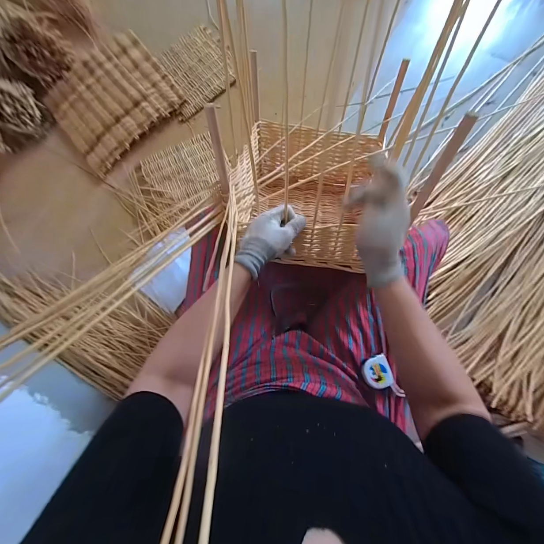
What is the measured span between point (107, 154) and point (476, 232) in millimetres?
1358

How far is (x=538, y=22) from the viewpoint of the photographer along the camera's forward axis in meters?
0.931

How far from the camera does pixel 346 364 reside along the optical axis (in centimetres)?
47.3

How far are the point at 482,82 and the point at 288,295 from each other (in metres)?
1.111

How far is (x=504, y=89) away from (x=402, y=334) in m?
1.123

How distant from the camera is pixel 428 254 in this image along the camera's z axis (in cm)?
49.7

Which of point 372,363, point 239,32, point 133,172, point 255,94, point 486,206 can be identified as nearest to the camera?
point 372,363

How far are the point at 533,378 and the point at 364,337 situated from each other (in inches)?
23.80

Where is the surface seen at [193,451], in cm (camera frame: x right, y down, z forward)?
(-5.1, 11.6, 16.1)

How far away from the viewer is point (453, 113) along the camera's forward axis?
36.10 inches

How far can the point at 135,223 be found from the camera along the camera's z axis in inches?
37.67

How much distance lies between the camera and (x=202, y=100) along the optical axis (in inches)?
38.72

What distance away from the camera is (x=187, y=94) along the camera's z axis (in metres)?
0.973

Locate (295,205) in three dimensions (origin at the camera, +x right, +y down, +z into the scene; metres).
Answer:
(0.061, -0.173, 0.652)

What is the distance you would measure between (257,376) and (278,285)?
0.273 meters

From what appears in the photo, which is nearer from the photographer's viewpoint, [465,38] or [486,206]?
[486,206]

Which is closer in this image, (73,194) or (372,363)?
(372,363)

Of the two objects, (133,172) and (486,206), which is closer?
(486,206)

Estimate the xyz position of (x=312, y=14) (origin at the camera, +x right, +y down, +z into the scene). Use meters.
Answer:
(0.079, -0.499, 0.482)

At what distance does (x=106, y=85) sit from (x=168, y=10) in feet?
1.923

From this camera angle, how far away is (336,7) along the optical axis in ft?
1.553

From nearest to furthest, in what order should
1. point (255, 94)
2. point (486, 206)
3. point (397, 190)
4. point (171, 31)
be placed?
point (397, 190) < point (255, 94) < point (486, 206) < point (171, 31)

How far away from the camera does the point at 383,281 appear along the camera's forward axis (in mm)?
364
